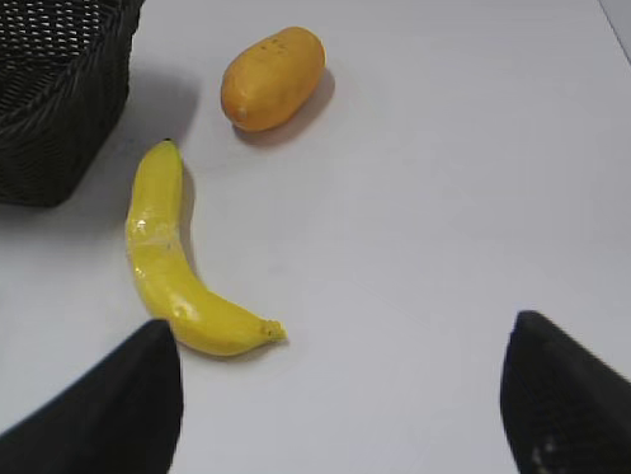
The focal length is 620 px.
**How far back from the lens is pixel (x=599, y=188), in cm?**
43.3 cm

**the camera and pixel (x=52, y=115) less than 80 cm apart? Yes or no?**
yes

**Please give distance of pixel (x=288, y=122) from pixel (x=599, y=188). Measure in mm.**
239 mm

